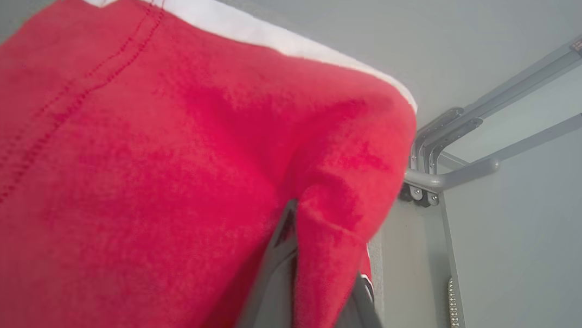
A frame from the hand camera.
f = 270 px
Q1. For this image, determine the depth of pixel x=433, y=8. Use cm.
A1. 44.5

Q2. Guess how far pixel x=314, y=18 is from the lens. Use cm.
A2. 50.1

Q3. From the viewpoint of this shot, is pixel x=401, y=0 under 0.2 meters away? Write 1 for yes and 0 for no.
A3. 0

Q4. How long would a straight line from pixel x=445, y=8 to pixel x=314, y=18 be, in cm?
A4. 23.3

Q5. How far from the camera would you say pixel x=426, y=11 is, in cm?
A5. 45.0

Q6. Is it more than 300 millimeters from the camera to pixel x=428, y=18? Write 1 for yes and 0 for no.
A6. 1

